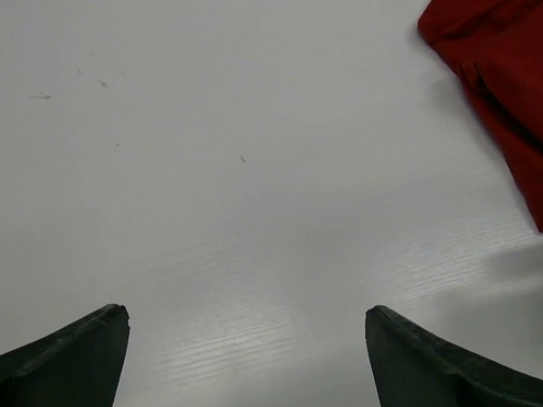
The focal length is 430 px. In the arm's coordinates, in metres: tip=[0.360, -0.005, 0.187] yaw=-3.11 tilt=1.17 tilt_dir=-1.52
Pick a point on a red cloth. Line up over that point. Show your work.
Red cloth: at (529, 57)
Where the gripper would land: (269, 352)
Gap right in the image ~ 0.209 m
Gap up in the image ~ 0.221 m
Image right, in the arm's axes = (cos(yaw), sin(yaw)) = (cos(-3.11), sin(-3.11)) = (-1.000, -0.032)
Image up, in the arm's axes = (-sin(yaw), cos(yaw)) = (0.032, -1.000)
Move = gap right * image right + gap up * image up = 0.209 * (-1.000, -0.032) + 0.221 * (0.032, -1.000) = (-0.202, -0.228) m
Target = tip + move = (0.360, -0.005) + (-0.202, -0.228) = (0.158, -0.233) m
Length of the move = sqrt((-0.202)**2 + (-0.228)**2) = 0.305 m
Lined up already (within 0.02 m)? 0.305 >= 0.02, so no
